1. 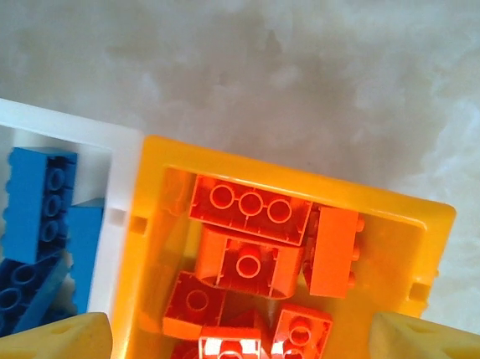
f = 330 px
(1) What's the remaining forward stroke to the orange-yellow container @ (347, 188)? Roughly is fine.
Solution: 43 mm
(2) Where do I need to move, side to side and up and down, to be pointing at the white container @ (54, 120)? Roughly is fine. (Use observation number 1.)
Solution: left: 71 mm, then up: 47 mm
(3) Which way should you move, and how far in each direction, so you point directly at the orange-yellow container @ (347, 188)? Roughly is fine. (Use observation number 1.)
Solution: right: 40 mm, then up: 25 mm
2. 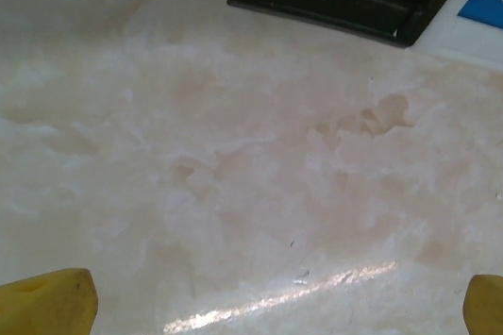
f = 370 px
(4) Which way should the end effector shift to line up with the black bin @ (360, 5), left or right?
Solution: right
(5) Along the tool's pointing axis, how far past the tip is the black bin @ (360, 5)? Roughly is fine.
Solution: 161 mm
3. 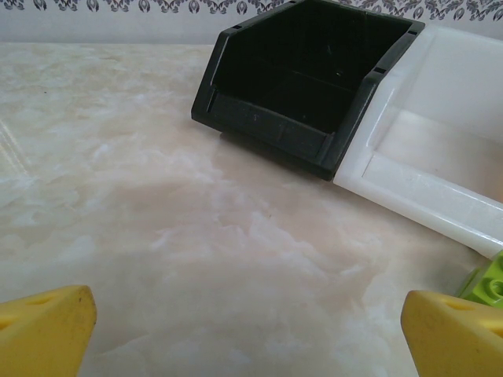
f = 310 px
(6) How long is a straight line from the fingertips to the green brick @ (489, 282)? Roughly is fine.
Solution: 129 mm
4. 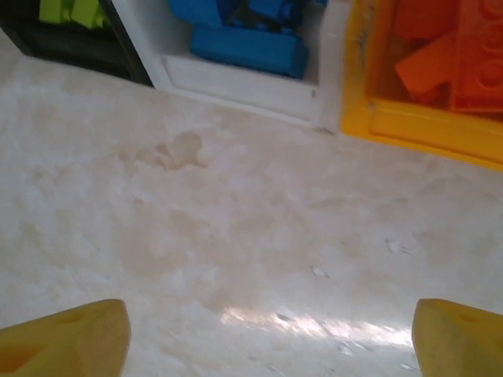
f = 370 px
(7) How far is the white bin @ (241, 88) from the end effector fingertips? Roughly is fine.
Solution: 143 mm
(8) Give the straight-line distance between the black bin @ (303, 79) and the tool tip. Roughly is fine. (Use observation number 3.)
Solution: 309 mm
